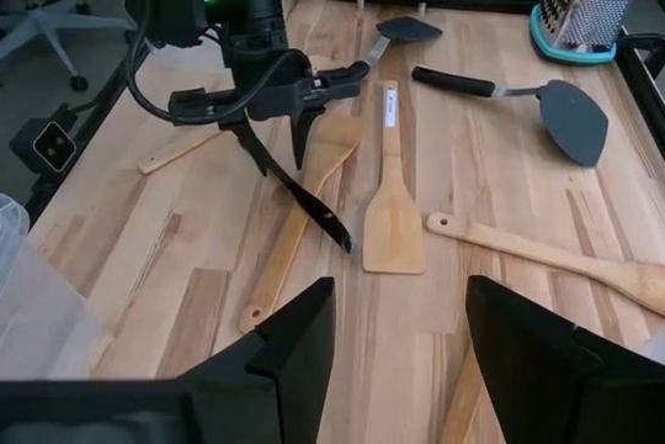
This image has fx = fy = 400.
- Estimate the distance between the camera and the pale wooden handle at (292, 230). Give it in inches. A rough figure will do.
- I'd say 17in.
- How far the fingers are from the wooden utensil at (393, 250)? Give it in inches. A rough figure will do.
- My estimate: 12in.
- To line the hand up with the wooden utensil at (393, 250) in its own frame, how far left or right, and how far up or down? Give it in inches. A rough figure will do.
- The gripper should go 1in right and 5in down.
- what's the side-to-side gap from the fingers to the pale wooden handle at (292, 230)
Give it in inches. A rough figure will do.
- About 4in left.
